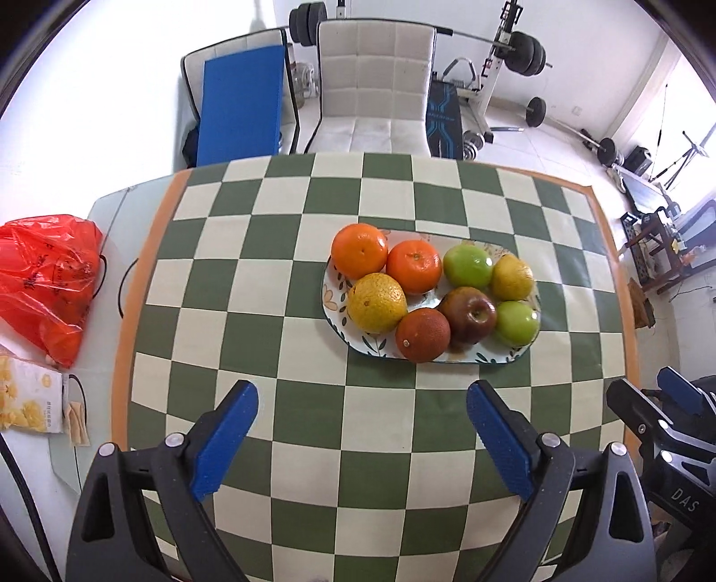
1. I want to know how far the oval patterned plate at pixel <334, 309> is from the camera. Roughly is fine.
Close to 30 cm.
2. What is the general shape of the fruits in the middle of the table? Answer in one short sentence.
They are roughly round.
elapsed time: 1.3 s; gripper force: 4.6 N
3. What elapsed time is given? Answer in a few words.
1.3 s
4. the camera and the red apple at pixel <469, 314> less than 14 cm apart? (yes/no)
No
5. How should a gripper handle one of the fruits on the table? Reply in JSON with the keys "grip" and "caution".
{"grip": "close gently around the sides of the fruit", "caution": "avoid squeezing hard or knocking the neighbouring fruits so they roll away"}
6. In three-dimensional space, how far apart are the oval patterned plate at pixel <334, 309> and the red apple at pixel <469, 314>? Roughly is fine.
Looks like 14 cm.
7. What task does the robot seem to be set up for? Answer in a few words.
Picking up or sorting fruit
